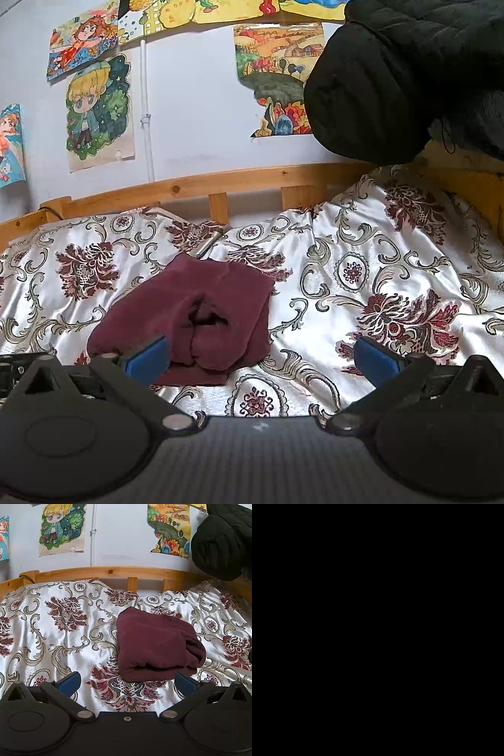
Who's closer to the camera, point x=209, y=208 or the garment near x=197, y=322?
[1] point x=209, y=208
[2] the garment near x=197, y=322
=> [2] the garment near x=197, y=322
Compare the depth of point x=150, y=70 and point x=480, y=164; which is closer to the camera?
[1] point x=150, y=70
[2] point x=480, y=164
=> [2] point x=480, y=164
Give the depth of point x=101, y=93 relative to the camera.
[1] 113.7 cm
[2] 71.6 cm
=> [2] 71.6 cm
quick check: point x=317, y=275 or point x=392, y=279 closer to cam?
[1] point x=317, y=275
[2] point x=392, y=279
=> [2] point x=392, y=279
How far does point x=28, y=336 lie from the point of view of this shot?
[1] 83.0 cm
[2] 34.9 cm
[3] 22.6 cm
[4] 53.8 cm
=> [2] 34.9 cm
